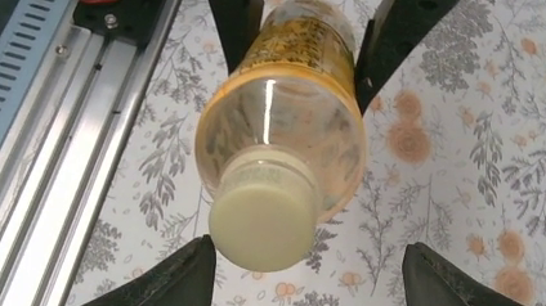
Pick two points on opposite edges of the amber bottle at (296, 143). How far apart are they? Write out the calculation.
True size ≈ 5.9 cm
Opposite edges: (218, 89), (357, 186)
Size in the image = √((357 − 218)² + (186 − 89)²) = 169 px
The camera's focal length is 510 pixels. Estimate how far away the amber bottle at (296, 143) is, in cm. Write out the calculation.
Depth = focal length × true size / size in the image = 510 × 5.9 / 169 = 17.8 cm
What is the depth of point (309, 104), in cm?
16.5
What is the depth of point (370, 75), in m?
0.235
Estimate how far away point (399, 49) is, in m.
0.221
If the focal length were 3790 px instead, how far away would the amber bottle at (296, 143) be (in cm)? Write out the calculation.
Depth = focal length × true size / size in the image = 3790 × 5.9 / 169 = 132.3 cm
